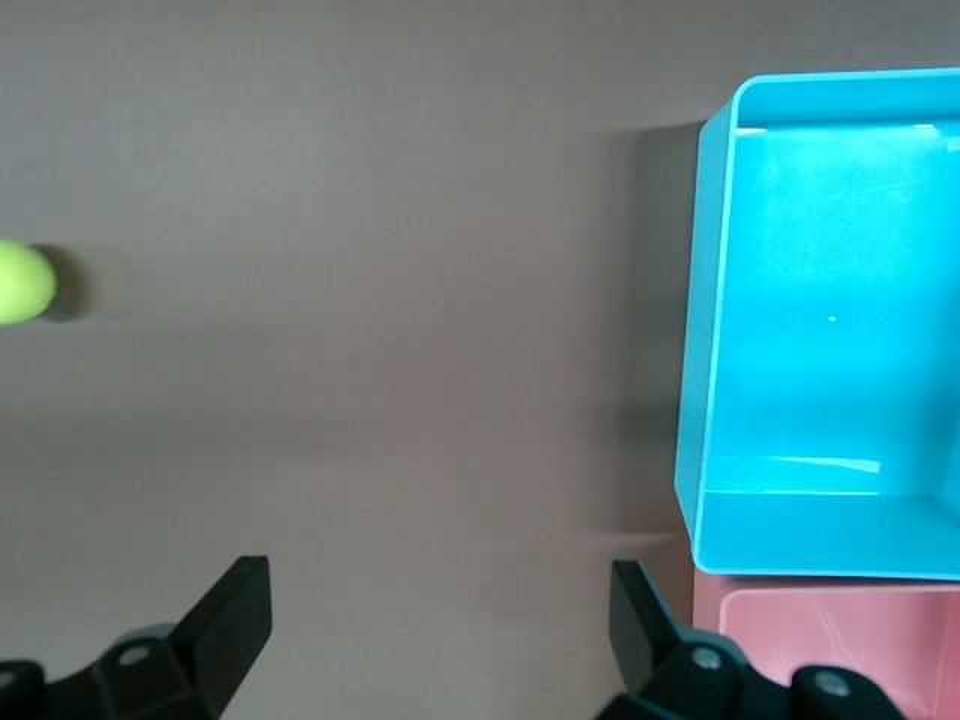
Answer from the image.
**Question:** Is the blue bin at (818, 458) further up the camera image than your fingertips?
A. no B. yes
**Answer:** B.

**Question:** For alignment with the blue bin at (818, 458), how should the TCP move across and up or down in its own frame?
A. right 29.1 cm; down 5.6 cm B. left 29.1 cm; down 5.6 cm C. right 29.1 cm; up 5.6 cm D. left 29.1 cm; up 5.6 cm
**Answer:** A.

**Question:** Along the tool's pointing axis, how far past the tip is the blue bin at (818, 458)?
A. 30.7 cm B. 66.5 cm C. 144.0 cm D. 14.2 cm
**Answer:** A.

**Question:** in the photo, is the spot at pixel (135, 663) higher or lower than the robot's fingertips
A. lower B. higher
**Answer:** A.

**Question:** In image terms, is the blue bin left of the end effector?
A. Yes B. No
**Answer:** B.

